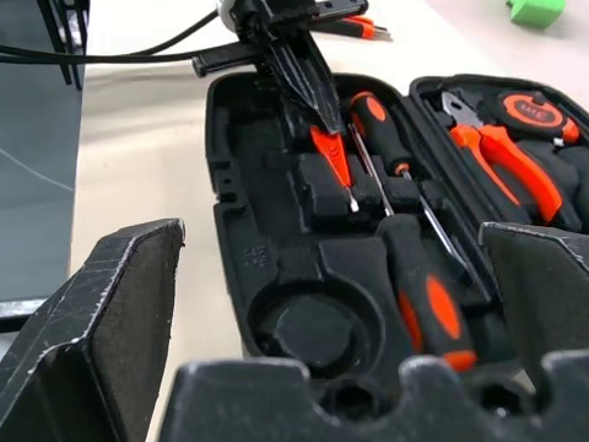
Say which is more distant from the camera: the spot at pixel (285, 275) or the spot at pixel (357, 170). Tell me briefly.
Answer: It's the spot at pixel (357, 170).
Can you tell how far the spot at pixel (205, 341) is from the camera? Tell me briefly.
Answer: 8.6 inches, roughly.
Which of the spot at pixel (484, 284) and the spot at pixel (91, 418) is the camera farther from? Tell me briefly.
Answer: The spot at pixel (484, 284) is further.
distance from camera to the spot at pixel (335, 279)? Tell me briefly.
Answer: About 9.1 inches.
Please report the distance between the lens and the spot at pixel (96, 416). Tell me briefly.
Answer: The camera is 2.5 inches from the spot at pixel (96, 416).
